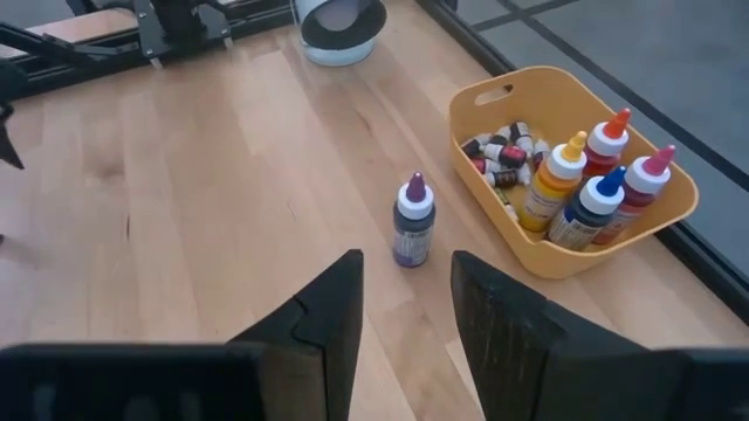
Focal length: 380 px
Hey, how wide's the bottle located at column 412, row 220? A rough figure will do. Tell me briefly.
Somewhere near 3 centimeters.

Along the viewing direction, how far away is the bottle located at column 412, row 220? A rough figure will do. Tell me briefly.
Depth: 30 centimeters.

